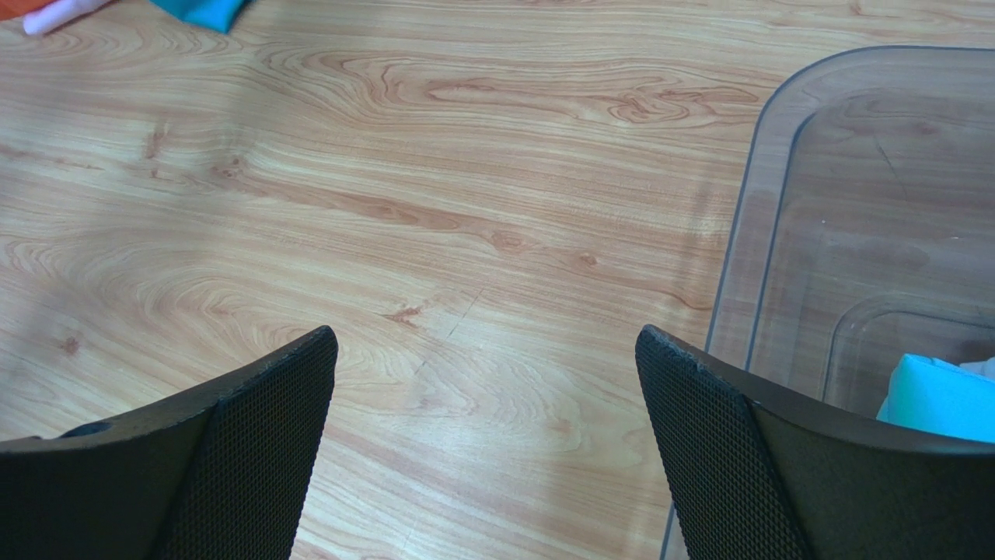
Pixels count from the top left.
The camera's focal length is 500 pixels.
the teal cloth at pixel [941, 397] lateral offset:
Right 16 centimeters.
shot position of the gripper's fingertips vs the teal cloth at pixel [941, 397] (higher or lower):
Higher.
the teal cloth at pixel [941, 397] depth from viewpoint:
17 centimeters.
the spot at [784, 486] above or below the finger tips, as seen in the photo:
Below.
